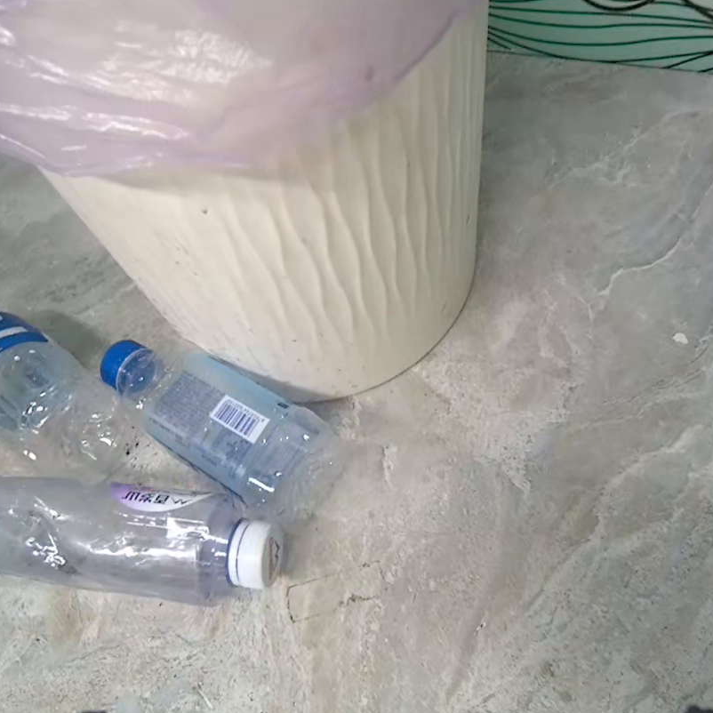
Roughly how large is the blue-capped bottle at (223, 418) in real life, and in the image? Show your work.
Actual size: about 15.8 cm
Edge pixels: (120, 341), (324, 493)
Size in pixels = sqrt((324 - 120)^2 + (493 - 341)^2) = 254 px
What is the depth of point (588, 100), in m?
0.491
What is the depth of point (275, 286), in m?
0.287
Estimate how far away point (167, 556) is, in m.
0.296
